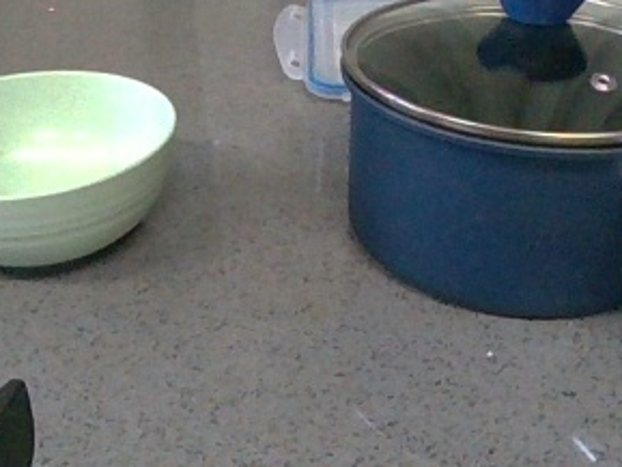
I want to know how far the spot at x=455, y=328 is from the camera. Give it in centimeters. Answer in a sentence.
The estimated depth of the spot at x=455, y=328 from the camera is 35.0 cm.
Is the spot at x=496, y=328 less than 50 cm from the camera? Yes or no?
yes
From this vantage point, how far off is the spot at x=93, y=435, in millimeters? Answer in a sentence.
In camera coordinates, the spot at x=93, y=435 has a depth of 299 mm.
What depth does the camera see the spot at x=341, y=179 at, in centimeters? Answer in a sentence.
In camera coordinates, the spot at x=341, y=179 has a depth of 45.7 cm.
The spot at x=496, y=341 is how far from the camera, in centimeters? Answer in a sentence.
The depth of the spot at x=496, y=341 is 34.4 cm.
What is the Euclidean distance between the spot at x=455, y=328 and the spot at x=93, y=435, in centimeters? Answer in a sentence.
As the crow flies, the spot at x=455, y=328 to the spot at x=93, y=435 is 14.7 cm.
